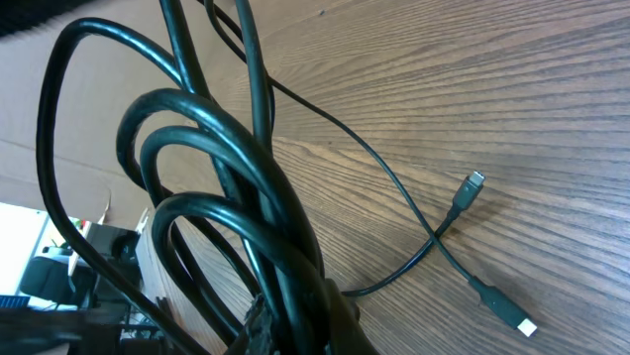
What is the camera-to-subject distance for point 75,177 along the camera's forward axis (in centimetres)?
85.2

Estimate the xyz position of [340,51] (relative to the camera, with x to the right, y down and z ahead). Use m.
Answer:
(0.034, -0.169, 0.428)

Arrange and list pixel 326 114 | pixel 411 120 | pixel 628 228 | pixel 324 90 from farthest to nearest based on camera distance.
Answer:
pixel 324 90, pixel 326 114, pixel 411 120, pixel 628 228

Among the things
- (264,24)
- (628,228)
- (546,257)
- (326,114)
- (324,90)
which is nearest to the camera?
(628,228)

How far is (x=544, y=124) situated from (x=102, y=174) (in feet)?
3.295

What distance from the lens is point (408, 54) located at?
32.7 centimetres

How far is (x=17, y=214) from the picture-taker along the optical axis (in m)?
2.712

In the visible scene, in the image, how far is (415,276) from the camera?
24.8 centimetres

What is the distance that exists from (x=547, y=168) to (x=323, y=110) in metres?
0.265

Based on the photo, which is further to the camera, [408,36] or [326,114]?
[326,114]

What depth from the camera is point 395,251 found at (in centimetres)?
26.9

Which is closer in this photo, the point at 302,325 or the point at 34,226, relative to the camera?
the point at 302,325

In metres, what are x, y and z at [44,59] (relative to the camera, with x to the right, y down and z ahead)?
(-0.663, -0.287, 0.773)

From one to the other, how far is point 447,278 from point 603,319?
0.084 metres

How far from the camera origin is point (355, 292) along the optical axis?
0.286 meters

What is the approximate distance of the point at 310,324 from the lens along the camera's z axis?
6.3 centimetres

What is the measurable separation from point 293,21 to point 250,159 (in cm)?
58.9

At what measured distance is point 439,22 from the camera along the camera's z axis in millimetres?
309

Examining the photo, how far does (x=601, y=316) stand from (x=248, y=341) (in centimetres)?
19.3

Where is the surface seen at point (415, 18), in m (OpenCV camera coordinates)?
(0.106, -0.167, 0.336)

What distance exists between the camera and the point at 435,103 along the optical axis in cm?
28.3

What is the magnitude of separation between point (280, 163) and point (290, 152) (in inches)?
0.95

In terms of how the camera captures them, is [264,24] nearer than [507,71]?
No
